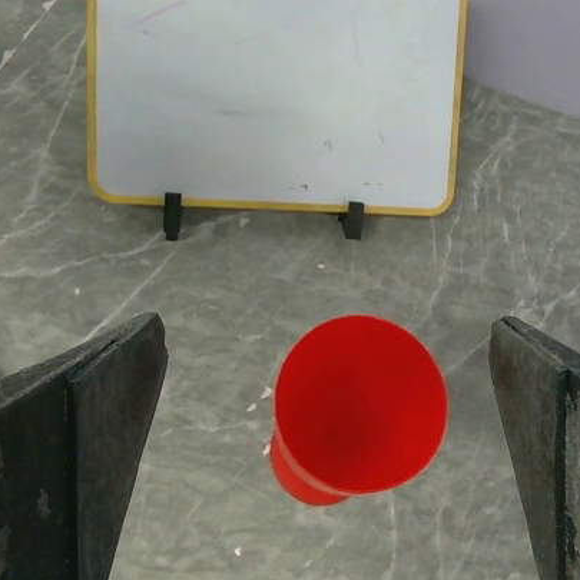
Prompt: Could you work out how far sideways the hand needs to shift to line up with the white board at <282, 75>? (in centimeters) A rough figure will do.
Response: Looks like 5 centimeters to the left.

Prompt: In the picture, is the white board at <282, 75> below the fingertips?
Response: No.

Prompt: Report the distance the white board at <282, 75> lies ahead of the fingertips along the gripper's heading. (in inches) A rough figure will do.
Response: Around 13 inches forward.

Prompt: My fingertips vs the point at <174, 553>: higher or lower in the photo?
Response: In the photo, the fingertips appear higher than the point at <174, 553>.

